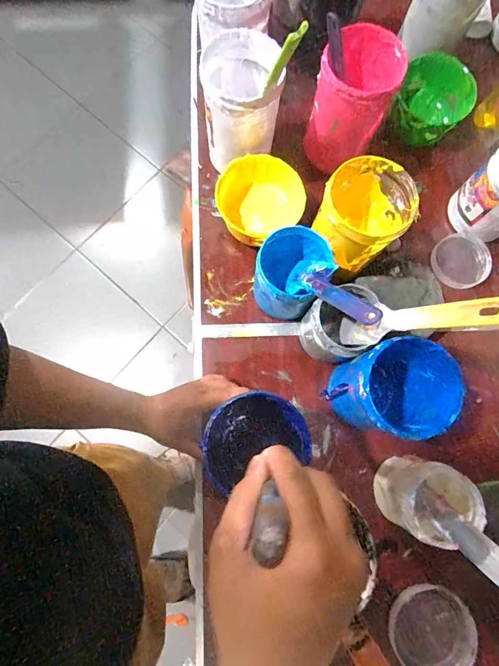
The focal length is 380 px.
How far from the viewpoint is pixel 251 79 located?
1.630ft

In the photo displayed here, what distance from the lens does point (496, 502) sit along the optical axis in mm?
478

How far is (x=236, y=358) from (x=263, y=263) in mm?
132

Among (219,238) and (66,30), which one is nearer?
(219,238)

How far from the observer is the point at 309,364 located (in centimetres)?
51.5

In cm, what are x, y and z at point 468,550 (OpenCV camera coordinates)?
(21.8, 21.6, 37.4)

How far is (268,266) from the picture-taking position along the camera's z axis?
19.78 inches

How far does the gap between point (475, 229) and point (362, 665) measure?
521 mm

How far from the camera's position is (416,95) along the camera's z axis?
594mm

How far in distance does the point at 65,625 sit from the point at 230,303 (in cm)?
38.0

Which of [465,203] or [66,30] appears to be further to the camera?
[66,30]

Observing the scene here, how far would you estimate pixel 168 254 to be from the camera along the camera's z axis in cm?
164.1

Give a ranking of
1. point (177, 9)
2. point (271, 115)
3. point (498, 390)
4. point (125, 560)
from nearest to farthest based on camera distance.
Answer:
point (125, 560) → point (271, 115) → point (498, 390) → point (177, 9)

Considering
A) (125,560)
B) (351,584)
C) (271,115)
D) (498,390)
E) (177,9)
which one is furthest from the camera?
(177,9)

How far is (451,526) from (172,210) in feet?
4.566

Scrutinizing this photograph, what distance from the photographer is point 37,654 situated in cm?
32.0

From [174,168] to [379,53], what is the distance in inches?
17.39

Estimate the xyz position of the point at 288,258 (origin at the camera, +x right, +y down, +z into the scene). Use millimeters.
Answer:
(51, -96, 490)

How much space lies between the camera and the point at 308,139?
543 mm

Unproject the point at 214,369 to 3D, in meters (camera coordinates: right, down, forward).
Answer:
(-0.046, 0.048, 0.495)

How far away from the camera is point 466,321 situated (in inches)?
12.15

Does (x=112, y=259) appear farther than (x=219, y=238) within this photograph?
Yes

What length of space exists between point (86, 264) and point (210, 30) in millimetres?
941
